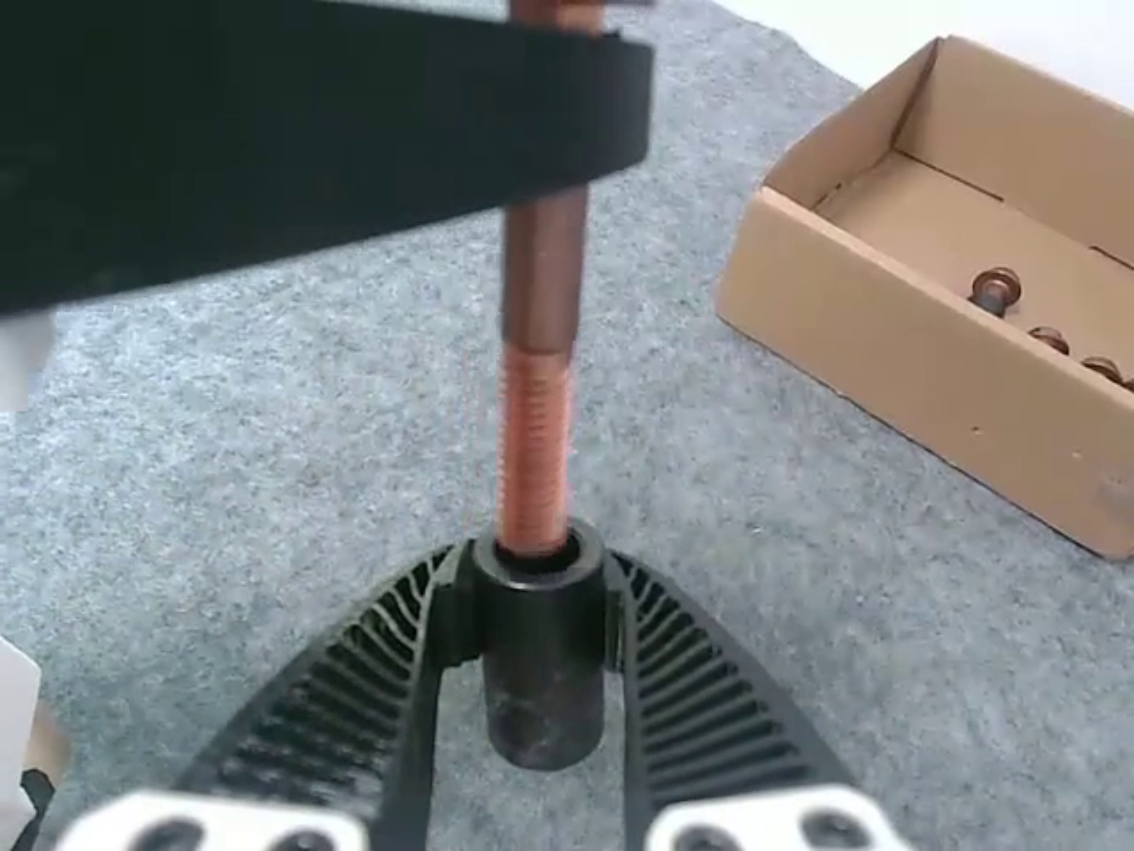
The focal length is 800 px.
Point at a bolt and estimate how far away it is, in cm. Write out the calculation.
Position in the image: (998, 291)
Opposite edges: (974, 278), (1017, 299)
Size in the image = sqrt((1017 - 974)^2 + (299 - 278)^2) = 48 px
Physical size ≈ 2.1 cm
Depth = focal length * physical size / size in the image = 800 * 2.1 / 48 = 35.0 cm
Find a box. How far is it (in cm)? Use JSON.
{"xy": [970, 163], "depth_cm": 42.9}
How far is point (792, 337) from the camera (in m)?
0.336
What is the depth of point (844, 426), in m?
0.329
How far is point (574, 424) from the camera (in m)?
0.313
